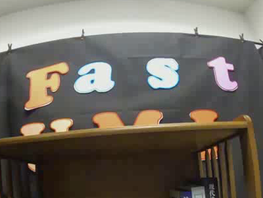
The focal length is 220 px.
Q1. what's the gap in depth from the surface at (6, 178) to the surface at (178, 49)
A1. 0.93 meters

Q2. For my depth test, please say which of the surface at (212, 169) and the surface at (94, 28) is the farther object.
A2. the surface at (94, 28)

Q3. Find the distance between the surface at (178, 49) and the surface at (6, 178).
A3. 1.26 meters

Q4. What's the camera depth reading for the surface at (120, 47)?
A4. 1.39 meters

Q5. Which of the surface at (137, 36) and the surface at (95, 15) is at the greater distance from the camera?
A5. the surface at (95, 15)

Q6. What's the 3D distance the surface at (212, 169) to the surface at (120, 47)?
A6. 1.10 meters

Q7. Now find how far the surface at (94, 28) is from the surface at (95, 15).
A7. 0.22 meters

